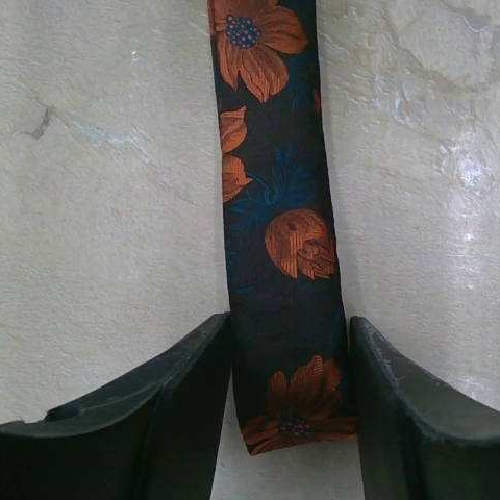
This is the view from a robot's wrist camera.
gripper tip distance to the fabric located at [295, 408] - 27 mm
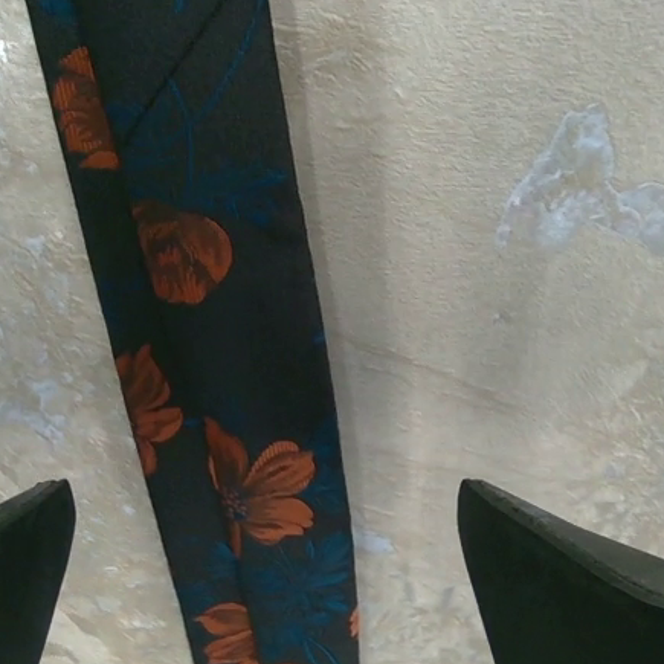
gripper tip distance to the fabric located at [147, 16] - 97 mm
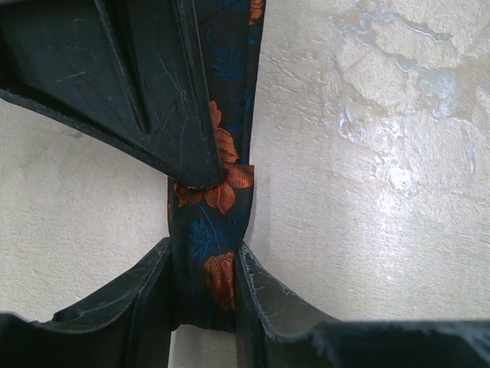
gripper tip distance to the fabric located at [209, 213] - 17 mm
